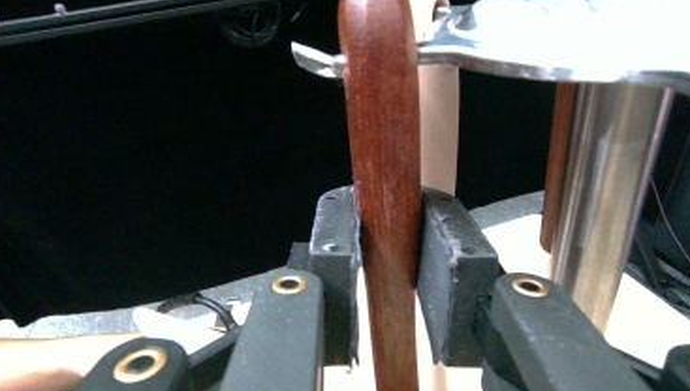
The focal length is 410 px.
<question>Could you estimate how far pixel column 472, row 301 is from the camera? [inches] Spell it out.</question>
<answer>Three inches</answer>
<question>Quick check: how far is pixel column 472, row 301 from pixel column 219, row 252? [inches] Spell it out.</question>
<answer>Fifty-three inches</answer>
<question>How much further from the camera does pixel column 219, row 252 appear to be than pixel column 239, row 64? [inches] Spell it out.</question>
<answer>Eleven inches</answer>
<question>Which of these is closer to the viewer: pixel column 478, row 166 or pixel column 6, row 109?</question>
<answer>Pixel column 6, row 109</answer>
<question>please estimate depth for pixel column 209, row 55
[inches] Spell it out.</question>
<answer>Forty inches</answer>
